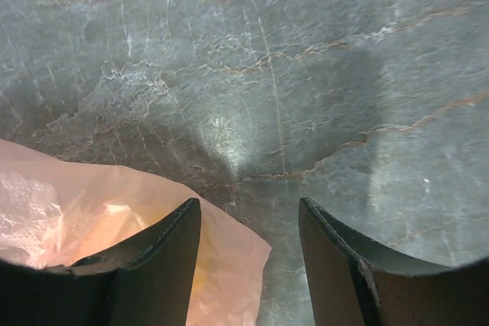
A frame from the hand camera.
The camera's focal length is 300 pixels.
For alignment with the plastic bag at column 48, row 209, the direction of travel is left.
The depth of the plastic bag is 7 inches.
